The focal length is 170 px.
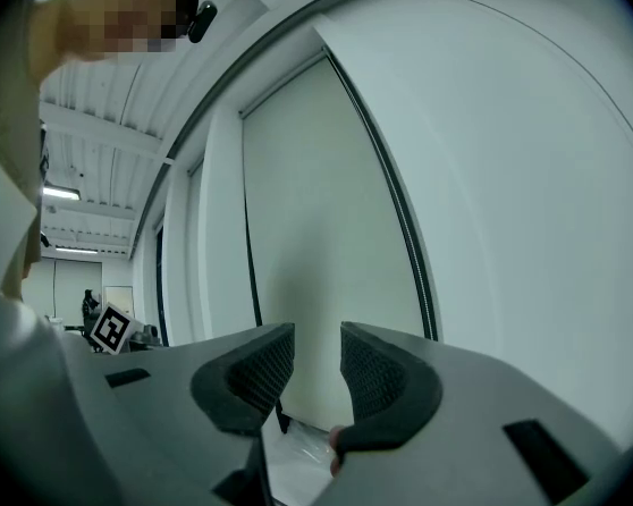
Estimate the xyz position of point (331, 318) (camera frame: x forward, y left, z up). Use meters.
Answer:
(0.629, -0.057, -0.247)

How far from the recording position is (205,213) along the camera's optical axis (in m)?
0.713

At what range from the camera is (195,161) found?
1.359 m

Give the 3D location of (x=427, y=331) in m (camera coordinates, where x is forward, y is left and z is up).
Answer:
(0.455, -0.339, -0.248)

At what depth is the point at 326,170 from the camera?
661 mm

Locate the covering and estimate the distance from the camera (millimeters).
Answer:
(321, 258), 660 millimeters

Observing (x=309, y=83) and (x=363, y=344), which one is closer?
(x=363, y=344)

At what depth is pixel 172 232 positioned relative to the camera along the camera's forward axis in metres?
1.271

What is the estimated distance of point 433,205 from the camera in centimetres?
26.8

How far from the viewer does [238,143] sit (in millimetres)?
963

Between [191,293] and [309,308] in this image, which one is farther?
[191,293]

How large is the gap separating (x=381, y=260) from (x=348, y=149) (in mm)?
455

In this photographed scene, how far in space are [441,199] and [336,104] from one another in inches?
28.57

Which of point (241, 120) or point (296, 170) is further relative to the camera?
point (241, 120)

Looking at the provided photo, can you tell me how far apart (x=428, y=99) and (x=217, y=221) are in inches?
35.90

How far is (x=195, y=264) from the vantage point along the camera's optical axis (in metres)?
1.192

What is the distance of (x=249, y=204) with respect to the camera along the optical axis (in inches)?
35.66

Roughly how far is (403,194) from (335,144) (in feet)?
1.203
